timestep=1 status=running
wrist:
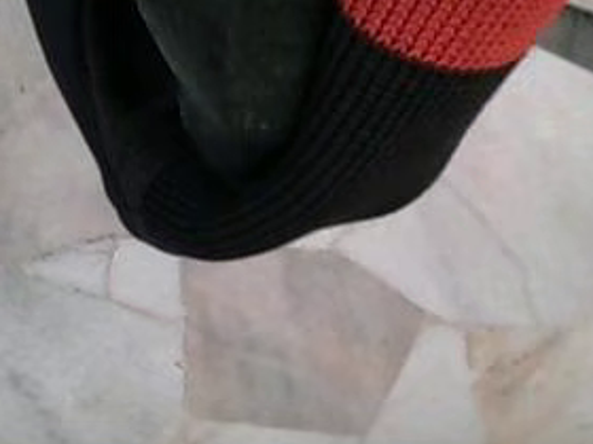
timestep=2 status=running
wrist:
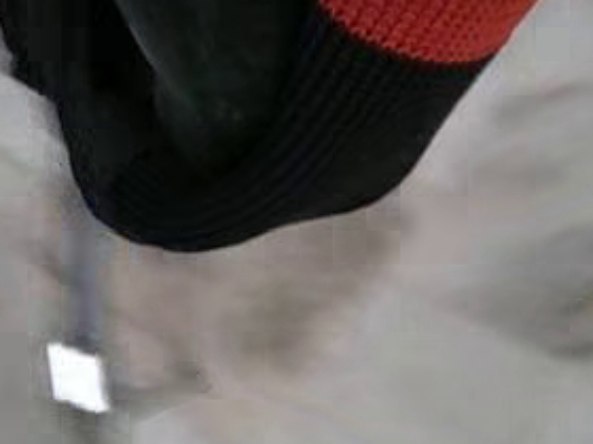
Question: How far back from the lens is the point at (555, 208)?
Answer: 0.808 m.

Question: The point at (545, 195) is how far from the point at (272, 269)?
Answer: 0.264 m.

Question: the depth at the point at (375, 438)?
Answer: 0.902 m.

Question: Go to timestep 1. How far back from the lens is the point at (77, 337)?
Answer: 0.891 m.

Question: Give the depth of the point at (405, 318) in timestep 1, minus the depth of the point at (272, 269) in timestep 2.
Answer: 0.128 m.

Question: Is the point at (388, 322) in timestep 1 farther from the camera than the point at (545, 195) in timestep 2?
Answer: Yes.

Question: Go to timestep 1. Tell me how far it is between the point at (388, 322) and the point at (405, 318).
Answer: 0.019 m.

